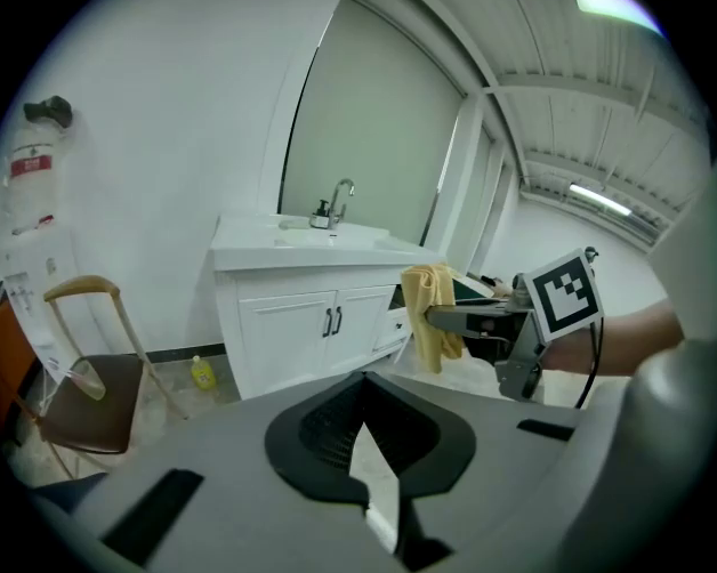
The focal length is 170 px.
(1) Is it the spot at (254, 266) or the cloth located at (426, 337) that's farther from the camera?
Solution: the spot at (254, 266)
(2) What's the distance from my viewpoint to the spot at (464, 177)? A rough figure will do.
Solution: 1444 millimeters
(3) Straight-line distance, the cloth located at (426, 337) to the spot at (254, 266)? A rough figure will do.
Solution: 350 millimeters
